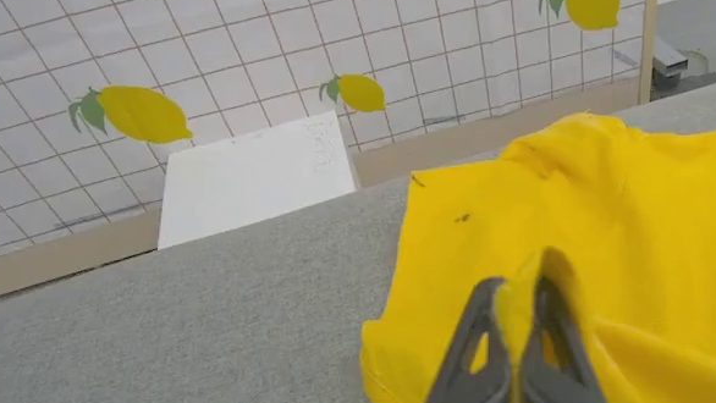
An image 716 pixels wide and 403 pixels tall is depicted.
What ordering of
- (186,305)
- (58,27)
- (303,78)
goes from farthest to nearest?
1. (303,78)
2. (58,27)
3. (186,305)

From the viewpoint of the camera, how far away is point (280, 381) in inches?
9.67

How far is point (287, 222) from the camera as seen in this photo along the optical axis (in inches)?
13.42

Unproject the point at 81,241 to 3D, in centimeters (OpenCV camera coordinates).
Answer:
(-37.2, 5.8, 91.3)

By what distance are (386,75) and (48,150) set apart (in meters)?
0.424

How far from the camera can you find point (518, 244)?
0.247 m

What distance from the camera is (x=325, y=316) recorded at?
267mm

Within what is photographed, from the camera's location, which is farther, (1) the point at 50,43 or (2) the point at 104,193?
(2) the point at 104,193

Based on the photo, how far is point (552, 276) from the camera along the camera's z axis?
0.096 m

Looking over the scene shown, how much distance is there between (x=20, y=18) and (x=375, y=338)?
660mm

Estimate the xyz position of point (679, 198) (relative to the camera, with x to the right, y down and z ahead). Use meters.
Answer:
(0.144, -0.003, 0.248)

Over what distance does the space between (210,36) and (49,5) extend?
15.9 centimetres

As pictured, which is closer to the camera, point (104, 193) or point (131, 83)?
point (131, 83)

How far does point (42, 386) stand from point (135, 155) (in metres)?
0.589

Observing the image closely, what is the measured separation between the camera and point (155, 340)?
28.9 centimetres

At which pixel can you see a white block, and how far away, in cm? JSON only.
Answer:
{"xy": [249, 178], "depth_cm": 77.1}

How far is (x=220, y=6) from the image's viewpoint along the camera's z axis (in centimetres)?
74.5

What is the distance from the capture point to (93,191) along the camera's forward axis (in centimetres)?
86.8
